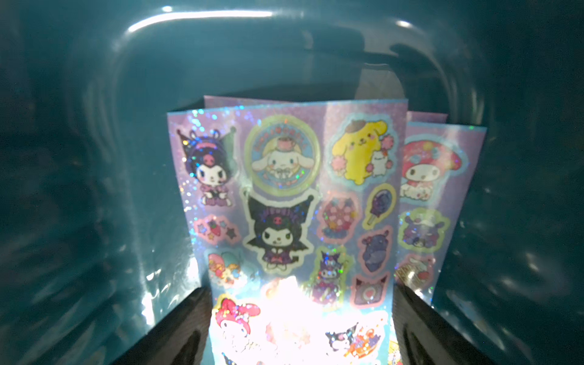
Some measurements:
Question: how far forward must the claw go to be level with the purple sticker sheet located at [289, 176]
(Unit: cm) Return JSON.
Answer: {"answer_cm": 0.6}

